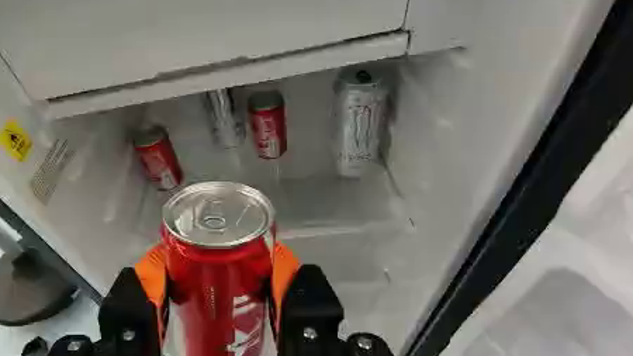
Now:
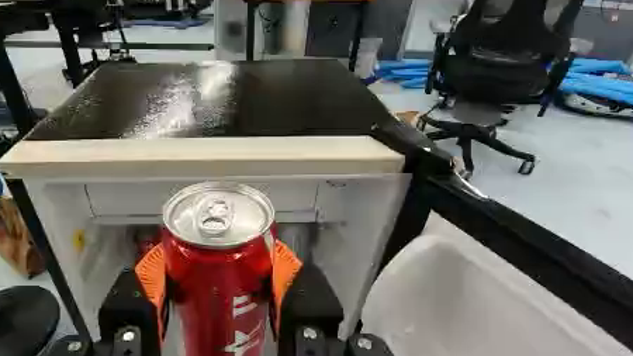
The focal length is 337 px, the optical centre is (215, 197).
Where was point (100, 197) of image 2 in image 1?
[31, 66]
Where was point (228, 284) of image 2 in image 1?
moved
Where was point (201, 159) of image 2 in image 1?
out of view
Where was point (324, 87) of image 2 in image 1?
out of view
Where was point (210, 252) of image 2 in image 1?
moved
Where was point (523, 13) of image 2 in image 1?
out of view
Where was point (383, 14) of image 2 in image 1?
out of view
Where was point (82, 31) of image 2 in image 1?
out of view
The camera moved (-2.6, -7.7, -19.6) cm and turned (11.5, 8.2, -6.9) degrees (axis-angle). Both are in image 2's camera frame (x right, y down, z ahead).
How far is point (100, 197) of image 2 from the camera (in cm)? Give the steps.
Match in image 1: (31, 66)
Lens distortion: small
Without the rotation = (31, 66) rotated by (-11.5, -8.2, 6.9) degrees = (-8, 107)
Shift in x = -8 - 100 = -108 px
Pixels from centre = -8 - 215 = -223 px
Depth = (focal length * move right - pixels from centre * move ahead) / shift = (337 * (-2.6) - (-223) * (-19.6)) / (-108) = (-876.2 - 4370.8) / (-108) = -5247 / (-108) = 48.6 cm
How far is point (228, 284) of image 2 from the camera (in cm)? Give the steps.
Match in image 1: it moved, so can't triangulate
Estimated depth ≈ 16.3 cm
